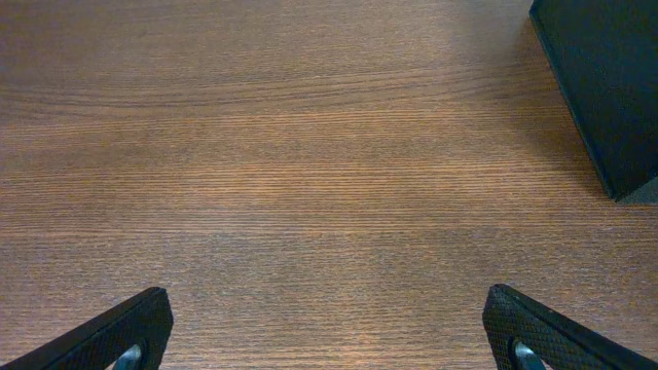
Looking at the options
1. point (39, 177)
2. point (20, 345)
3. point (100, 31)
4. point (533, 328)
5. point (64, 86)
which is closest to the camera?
point (533, 328)

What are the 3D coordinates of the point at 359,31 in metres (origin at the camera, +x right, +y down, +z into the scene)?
(0.026, -0.135, 0.291)

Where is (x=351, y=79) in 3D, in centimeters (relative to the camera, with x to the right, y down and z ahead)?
(1.7, -8.4, 26.4)

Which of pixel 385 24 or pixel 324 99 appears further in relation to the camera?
pixel 385 24

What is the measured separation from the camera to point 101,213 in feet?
0.728

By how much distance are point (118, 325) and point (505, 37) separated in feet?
1.040

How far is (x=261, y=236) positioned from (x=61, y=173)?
163 millimetres

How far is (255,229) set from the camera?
208 millimetres

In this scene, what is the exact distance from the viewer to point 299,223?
20.8 centimetres

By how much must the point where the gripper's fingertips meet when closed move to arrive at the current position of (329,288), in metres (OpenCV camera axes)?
(0.001, 0.024, 0.092)

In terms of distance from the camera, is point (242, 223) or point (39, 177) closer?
point (242, 223)

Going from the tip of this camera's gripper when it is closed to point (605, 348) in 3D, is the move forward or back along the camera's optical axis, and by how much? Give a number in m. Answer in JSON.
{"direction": "back", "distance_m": 0.037}

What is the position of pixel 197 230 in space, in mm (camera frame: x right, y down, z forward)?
(-84, 28, 211)

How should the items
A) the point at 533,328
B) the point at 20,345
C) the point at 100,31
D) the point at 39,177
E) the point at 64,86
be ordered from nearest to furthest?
1. the point at 533,328
2. the point at 20,345
3. the point at 39,177
4. the point at 64,86
5. the point at 100,31

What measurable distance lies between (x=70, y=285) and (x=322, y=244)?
0.507ft

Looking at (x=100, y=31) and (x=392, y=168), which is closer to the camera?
(x=392, y=168)

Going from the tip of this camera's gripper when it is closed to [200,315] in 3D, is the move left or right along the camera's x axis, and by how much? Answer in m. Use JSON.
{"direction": "left", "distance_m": 0.071}

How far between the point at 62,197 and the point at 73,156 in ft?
0.115

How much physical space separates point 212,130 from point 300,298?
14.2cm

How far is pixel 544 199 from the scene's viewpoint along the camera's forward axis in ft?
0.666

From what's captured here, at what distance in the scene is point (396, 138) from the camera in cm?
23.3

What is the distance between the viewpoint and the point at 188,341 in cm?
17.9

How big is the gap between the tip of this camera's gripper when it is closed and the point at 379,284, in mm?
98

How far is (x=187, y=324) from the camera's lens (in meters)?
0.184

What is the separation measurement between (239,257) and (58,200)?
14.2 centimetres

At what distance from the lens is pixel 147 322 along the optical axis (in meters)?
0.084

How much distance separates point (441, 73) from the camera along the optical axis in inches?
10.22
